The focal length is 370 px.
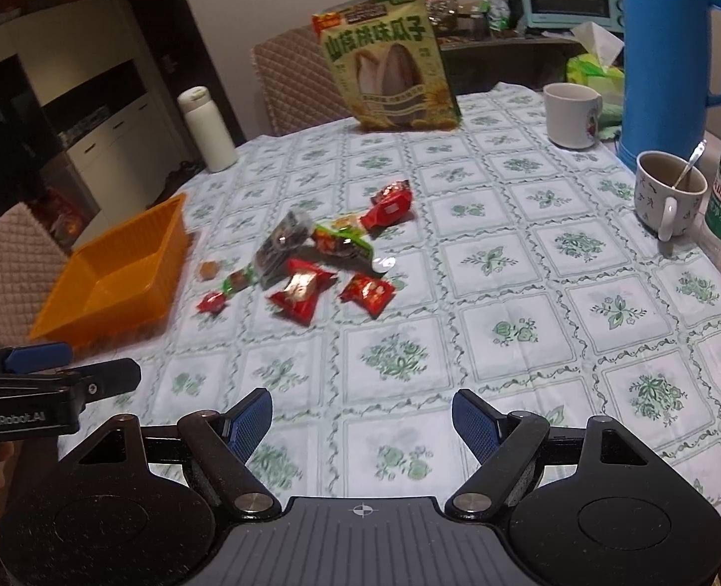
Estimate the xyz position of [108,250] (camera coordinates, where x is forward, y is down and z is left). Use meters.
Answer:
(0.524, -0.075, 0.425)

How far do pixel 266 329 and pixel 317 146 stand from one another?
1.389 feet

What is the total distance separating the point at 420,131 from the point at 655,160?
0.391 metres

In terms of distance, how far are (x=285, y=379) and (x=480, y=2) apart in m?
1.485

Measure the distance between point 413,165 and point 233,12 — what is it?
1245 millimetres

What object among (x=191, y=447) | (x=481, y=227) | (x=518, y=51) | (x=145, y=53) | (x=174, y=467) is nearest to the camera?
(x=191, y=447)

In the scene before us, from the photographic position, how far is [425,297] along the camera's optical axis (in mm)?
334

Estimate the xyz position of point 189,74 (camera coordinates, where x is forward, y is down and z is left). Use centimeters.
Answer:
(255.7, -189.0, 146.8)

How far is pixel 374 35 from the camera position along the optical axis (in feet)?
1.569

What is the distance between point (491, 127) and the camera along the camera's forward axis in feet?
1.804

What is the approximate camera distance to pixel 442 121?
0.565 m

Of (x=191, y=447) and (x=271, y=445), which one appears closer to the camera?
(x=191, y=447)

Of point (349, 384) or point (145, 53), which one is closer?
point (349, 384)

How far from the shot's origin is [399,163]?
52.3 cm

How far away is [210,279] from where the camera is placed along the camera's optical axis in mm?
443

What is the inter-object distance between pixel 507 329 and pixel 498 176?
0.242 metres

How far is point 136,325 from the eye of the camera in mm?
420

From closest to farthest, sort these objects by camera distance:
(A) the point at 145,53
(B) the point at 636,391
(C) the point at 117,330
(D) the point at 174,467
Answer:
1. (B) the point at 636,391
2. (D) the point at 174,467
3. (C) the point at 117,330
4. (A) the point at 145,53

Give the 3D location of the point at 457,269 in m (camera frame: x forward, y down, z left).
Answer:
(0.347, -0.023, -0.092)

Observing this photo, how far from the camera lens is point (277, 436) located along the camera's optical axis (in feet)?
0.893

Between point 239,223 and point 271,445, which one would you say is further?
point 239,223

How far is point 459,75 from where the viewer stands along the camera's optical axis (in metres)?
1.264

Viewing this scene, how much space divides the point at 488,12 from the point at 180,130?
278.4cm
